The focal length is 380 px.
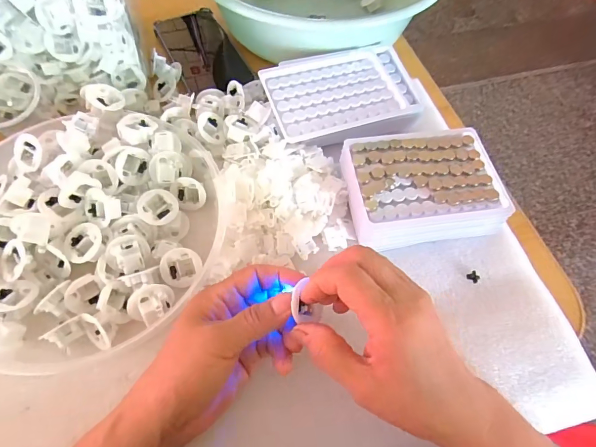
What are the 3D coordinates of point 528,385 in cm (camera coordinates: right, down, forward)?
(17.9, 12.6, 29.2)

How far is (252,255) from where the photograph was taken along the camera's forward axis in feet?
1.05

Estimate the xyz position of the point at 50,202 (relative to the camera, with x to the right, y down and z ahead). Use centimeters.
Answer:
(-20.3, -1.7, 30.9)

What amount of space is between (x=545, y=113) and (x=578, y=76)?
299 mm

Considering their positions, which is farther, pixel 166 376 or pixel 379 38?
pixel 379 38

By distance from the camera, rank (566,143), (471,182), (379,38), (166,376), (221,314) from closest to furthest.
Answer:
1. (166,376)
2. (221,314)
3. (471,182)
4. (379,38)
5. (566,143)

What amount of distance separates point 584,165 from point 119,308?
1.59 metres

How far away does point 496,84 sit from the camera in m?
1.53

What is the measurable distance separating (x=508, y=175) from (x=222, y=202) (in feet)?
4.14

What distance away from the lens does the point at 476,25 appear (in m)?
1.65

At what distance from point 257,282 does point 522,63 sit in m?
1.79

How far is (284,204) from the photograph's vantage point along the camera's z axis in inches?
13.37

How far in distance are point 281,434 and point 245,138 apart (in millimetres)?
258

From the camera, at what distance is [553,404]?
0.943 feet

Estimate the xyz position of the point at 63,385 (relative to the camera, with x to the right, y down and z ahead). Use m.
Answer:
(-0.174, 0.121, 0.279)

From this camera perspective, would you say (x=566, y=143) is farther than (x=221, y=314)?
Yes

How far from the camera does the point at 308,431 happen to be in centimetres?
27.8

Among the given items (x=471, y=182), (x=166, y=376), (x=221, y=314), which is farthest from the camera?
(x=471, y=182)

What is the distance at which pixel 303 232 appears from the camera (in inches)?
13.01

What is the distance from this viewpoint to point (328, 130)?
360mm

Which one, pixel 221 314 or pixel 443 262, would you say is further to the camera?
pixel 443 262

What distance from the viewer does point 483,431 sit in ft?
0.70

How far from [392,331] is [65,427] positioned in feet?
0.80
